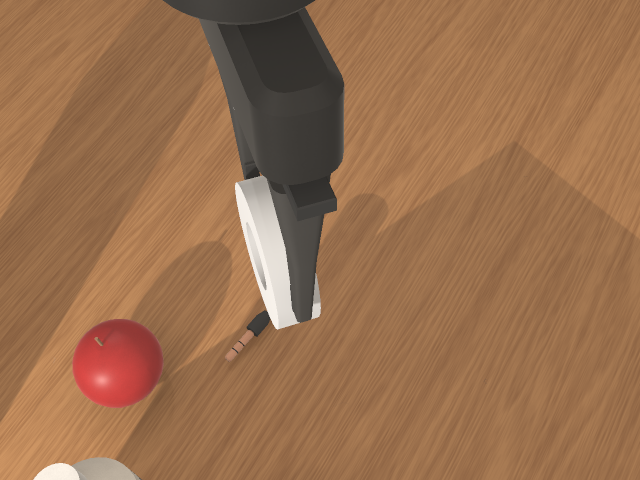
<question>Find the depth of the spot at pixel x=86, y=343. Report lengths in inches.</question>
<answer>22.1</answer>
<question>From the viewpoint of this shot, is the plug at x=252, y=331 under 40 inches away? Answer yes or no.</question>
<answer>yes</answer>
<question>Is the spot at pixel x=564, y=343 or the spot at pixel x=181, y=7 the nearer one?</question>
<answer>spot at pixel x=181, y=7</answer>
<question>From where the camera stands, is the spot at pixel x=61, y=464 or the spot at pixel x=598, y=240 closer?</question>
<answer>spot at pixel x=61, y=464</answer>
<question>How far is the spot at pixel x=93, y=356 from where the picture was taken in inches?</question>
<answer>21.7</answer>
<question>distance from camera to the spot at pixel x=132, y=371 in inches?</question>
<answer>21.7</answer>
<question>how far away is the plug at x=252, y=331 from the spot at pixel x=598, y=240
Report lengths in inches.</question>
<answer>11.3</answer>
